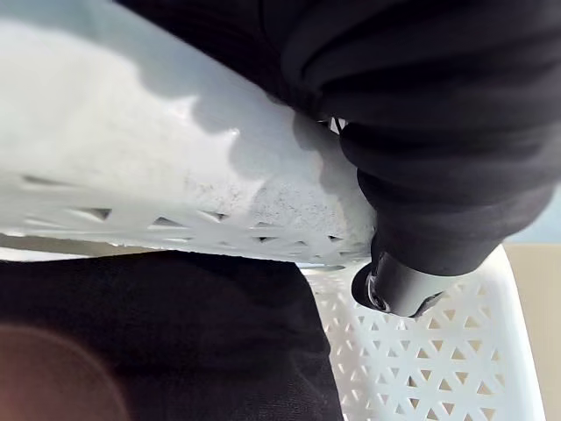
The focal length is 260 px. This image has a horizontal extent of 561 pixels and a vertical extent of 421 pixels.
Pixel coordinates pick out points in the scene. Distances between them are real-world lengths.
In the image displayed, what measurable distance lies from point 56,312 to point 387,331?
0.534 feet

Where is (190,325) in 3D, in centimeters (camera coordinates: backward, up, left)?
(-10.2, -4.1, 3.8)

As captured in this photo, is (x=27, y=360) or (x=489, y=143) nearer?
(x=489, y=143)

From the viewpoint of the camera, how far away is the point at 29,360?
7.8 cm

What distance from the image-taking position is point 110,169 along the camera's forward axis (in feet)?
0.150

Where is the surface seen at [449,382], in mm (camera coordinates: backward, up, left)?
(-136, -83, -82)

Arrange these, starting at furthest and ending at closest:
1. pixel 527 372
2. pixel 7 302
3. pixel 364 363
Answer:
pixel 364 363 > pixel 527 372 > pixel 7 302

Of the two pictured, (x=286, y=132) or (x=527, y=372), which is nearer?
(x=286, y=132)

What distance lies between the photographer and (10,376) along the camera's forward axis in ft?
0.245

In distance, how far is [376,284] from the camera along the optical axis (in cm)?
8.9

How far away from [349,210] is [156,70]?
5.5cm

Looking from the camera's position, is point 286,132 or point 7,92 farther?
point 286,132

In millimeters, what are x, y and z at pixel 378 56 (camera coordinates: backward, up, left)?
(-44, 27, -15)

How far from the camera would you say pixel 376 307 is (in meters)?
0.097

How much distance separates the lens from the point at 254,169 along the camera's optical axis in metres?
0.057

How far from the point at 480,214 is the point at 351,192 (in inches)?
1.17

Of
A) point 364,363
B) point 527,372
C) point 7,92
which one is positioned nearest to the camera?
point 7,92

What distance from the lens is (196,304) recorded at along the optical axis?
0.106 m

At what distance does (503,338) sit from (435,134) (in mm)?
129

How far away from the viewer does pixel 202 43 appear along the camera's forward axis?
0.068 meters

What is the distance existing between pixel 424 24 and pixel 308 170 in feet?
0.112

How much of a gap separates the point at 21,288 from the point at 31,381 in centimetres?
2.9

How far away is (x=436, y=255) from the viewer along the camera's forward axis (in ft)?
0.218
